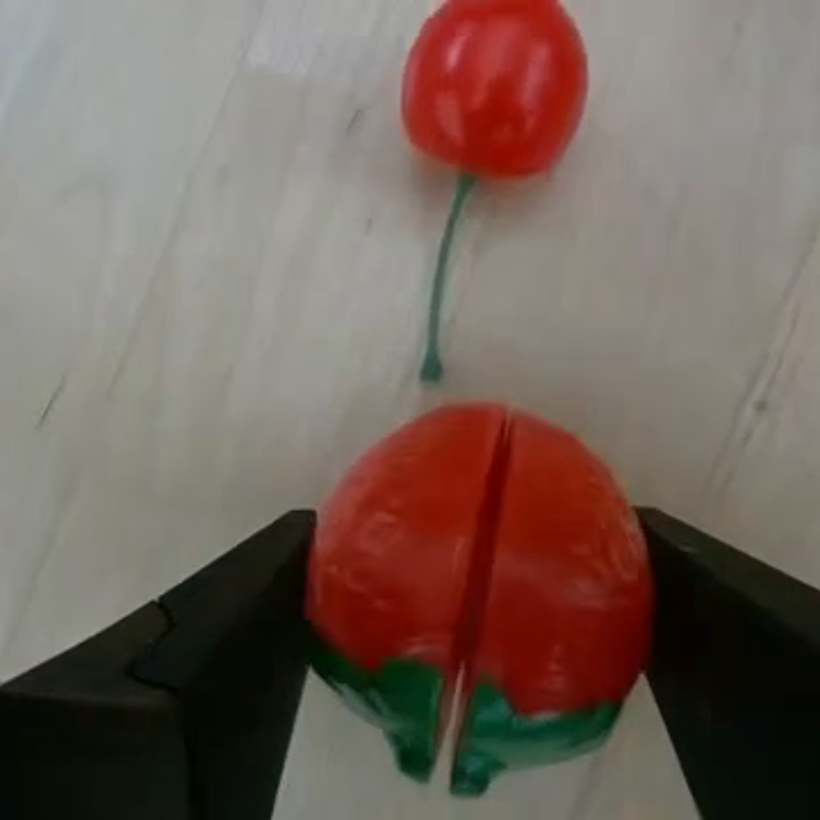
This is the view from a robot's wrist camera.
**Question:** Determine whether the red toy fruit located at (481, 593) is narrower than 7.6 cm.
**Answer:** yes

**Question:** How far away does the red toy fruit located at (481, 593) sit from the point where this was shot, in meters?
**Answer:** 0.076

